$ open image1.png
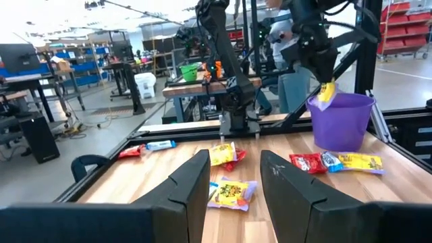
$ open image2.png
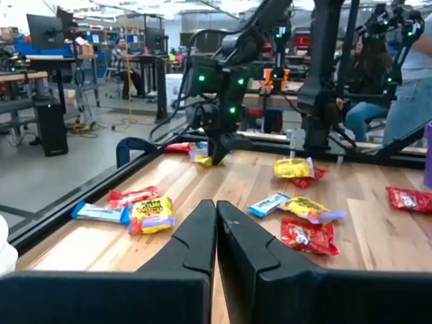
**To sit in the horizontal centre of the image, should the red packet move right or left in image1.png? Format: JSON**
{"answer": "left"}

